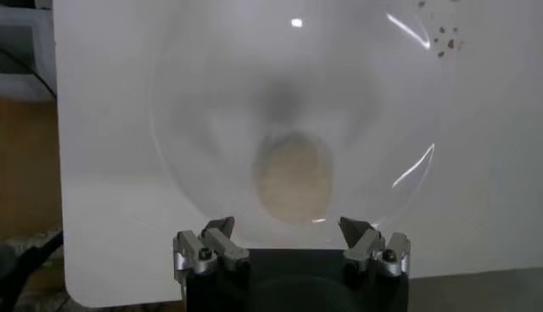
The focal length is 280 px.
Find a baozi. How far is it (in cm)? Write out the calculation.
Position in the image: (294, 177)
Endpoints: (293, 136), (293, 224)
Size in the image = 224 - 136 = 88 px
Actual size: about 9.9 cm
Depth = focal length * actual size / size in the image = 280 * 9.9 / 88 = 31.5 cm
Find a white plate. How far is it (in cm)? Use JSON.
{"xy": [213, 110], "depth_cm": 30.0}
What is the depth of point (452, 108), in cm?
34.3
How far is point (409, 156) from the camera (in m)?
0.333
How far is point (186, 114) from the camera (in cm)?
29.3
